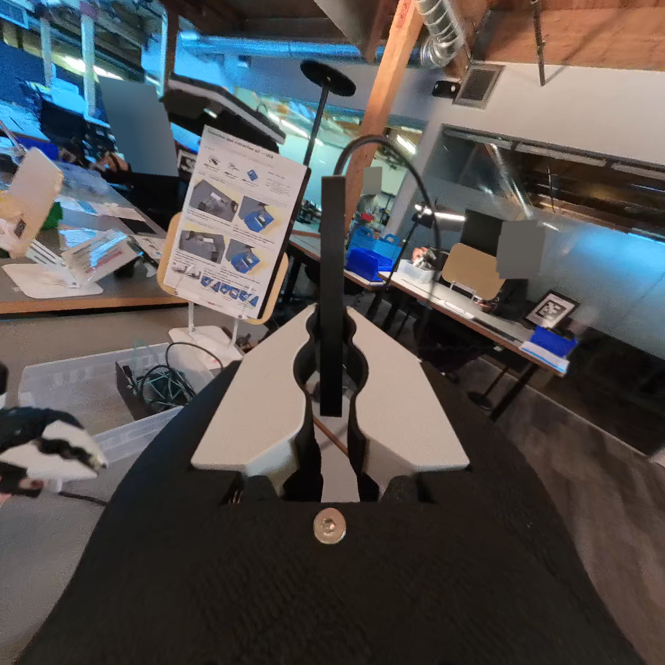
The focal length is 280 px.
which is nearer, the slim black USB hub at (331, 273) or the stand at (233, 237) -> the slim black USB hub
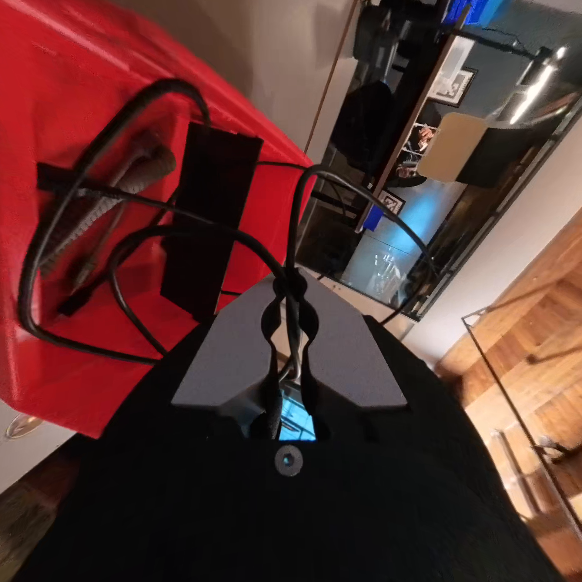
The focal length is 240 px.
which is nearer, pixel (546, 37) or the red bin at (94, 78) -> the red bin at (94, 78)
